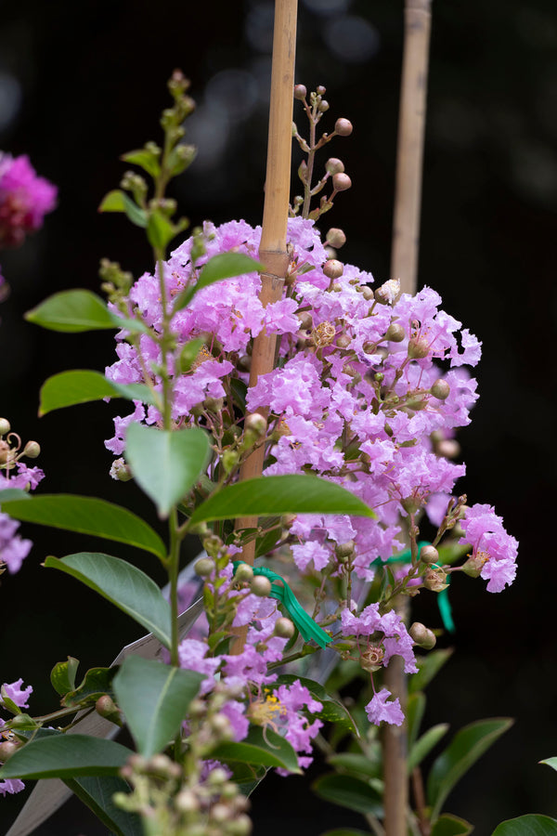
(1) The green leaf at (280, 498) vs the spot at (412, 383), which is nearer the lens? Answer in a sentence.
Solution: Of the green leaf at (280, 498) and the spot at (412, 383), nearest the camera position is the green leaf at (280, 498).
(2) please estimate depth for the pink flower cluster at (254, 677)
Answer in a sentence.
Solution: In camera coordinates, the pink flower cluster at (254, 677) has a depth of 45.2 cm.
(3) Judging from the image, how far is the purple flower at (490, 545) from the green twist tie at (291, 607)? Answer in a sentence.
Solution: In the real scene, the purple flower at (490, 545) and the green twist tie at (291, 607) are separated by 9.0 cm, point to point.
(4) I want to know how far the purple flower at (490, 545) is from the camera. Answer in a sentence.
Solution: The purple flower at (490, 545) is at a depth of 51.7 cm.
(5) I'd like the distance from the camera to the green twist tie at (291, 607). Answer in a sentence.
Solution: From the lens, the green twist tie at (291, 607) is about 48.9 cm away.
